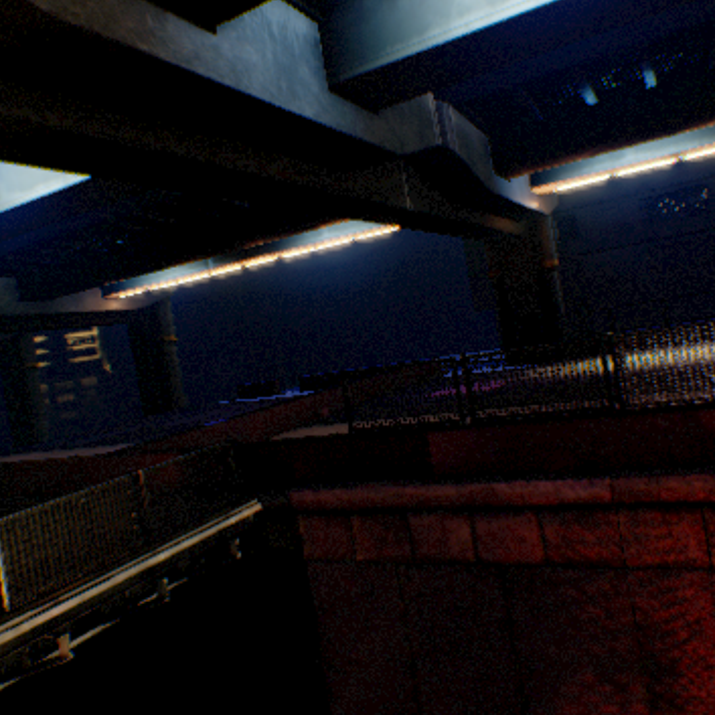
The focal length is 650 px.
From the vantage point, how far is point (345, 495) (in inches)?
485

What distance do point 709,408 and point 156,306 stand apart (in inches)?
1550

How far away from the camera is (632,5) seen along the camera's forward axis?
10818 mm

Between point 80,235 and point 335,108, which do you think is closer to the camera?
point 335,108

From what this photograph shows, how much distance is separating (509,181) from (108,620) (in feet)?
64.1

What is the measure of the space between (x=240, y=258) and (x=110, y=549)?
25.7 m

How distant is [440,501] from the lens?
11408 mm

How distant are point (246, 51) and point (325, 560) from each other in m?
9.33

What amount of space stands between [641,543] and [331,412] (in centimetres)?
1603

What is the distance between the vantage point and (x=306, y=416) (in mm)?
23663

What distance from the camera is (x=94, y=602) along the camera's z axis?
9.97m

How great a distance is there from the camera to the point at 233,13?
9.03 m

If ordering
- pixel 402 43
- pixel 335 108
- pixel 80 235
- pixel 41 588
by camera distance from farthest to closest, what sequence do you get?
pixel 80 235 > pixel 335 108 > pixel 402 43 > pixel 41 588

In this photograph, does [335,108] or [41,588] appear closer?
[41,588]

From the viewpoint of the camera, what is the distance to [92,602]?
9949mm

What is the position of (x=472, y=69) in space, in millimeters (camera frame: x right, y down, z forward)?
(2291, -5728, 12581)

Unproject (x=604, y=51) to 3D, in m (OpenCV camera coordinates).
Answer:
(6.60, -8.20, 16.89)

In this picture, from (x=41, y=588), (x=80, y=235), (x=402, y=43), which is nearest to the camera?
(x=41, y=588)

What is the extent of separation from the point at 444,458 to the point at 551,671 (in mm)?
3874

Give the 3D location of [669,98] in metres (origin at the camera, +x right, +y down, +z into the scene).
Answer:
(9.50, -7.94, 19.32)

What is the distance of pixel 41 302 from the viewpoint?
35696mm

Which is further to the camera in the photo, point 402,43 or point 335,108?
point 335,108

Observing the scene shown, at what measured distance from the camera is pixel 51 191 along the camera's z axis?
16.2 metres
